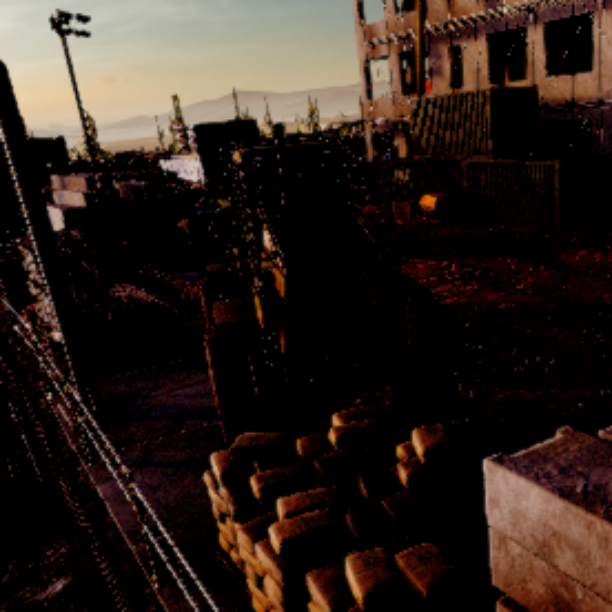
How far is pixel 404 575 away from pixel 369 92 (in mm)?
44430

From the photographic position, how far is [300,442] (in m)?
8.36

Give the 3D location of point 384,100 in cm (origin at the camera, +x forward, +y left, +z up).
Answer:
(4506, -509, 1197)

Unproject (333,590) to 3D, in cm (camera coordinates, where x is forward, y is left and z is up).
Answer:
(542, -22, -228)

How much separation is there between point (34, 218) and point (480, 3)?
29.2 m

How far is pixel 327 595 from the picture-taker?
539 cm

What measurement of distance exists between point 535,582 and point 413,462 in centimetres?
382

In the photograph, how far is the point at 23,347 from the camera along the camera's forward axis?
63.9 feet

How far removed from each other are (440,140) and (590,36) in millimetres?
13679

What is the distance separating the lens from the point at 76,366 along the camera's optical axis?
13.4 metres

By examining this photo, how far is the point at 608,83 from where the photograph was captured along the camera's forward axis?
2929 centimetres

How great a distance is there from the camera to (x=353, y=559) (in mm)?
5453

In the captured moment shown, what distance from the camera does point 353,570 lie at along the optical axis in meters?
5.31

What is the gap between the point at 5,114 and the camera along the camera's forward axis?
12.5 metres

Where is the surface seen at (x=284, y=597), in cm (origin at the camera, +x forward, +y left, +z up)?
(591, 18, -252)

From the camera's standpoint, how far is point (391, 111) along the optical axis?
44.6 meters
